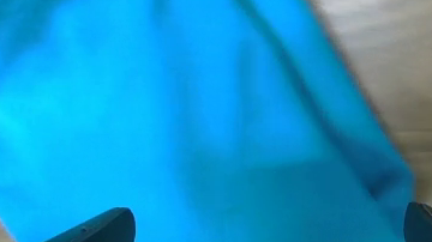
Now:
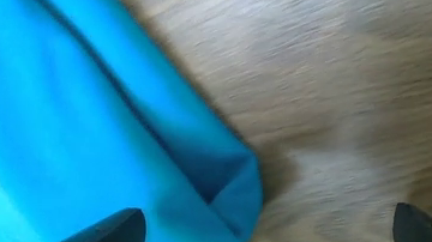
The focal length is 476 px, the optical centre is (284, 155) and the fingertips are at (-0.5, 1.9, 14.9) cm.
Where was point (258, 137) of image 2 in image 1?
[417, 154]
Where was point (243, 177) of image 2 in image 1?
[401, 186]
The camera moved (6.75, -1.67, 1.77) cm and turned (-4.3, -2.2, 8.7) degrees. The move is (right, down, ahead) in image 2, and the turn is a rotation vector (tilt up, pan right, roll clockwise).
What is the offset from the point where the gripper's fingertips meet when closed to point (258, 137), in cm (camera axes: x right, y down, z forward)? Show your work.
Same point in image 1: (417, 154)
Lens distortion: small
Corrected for the turn = (417, 154) rotated by (4.3, 2.2, -8.7) degrees = (433, 96)
Parallax in x = 433 - 258 = 175 px
Pixels from centre = 433 - 284 = 149 px
Depth = (focal length * move right - pixels from centre * move ahead) / parallax = (476 * 6.75 - 149 * 1.77) / 175 = (3213 - 263.73) / 175 = 2949.27 / 175 = 16.9 cm
Right of the camera = (x - centre x) * depth / focal length = (258 - 284) * 16.9 / 476 = -0.9 cm
Down from the camera = (y - centre y) * depth / focal length = (137 - 155) * 16.9 / 476 = -0.6 cm
From the fingertips = (right, down, depth) - fingertips = (-0.9, -0.6, 16.9) - (-0.5, 1.9, 14.9) = (-0.4, -2.5, 2.0) cm
Would closing now pinch that exact spot? no
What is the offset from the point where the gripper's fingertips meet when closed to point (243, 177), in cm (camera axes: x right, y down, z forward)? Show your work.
Same point in image 1: (401, 186)
Lens distortion: small
Corrected for the turn = (401, 186) rotated by (4.3, 2.2, -8.7) degrees = (421, 131)
Parallax in x = 421 - 243 = 178 px
Pixels from centre = 421 - 284 = 137 px
Depth = (focal length * move right - pixels from centre * move ahead) / parallax = (476 * 6.75 - 137 * 1.77) / 178 = (3213 - 242.49) / 178 = 2970.51 / 178 = 16.7 cm
Right of the camera = (x - centre x) * depth / focal length = (243 - 284) * 16.7 / 476 = -1.4 cm
Down from the camera = (y - centre y) * depth / focal length = (177 - 155) * 16.7 / 476 = 0.8 cm
From the fingertips = (right, down, depth) - fingertips = (-1.4, 0.8, 16.7) - (-0.5, 1.9, 14.9) = (-0.9, -1.1, 1.8) cm
Would closing now pinch that exact spot? no
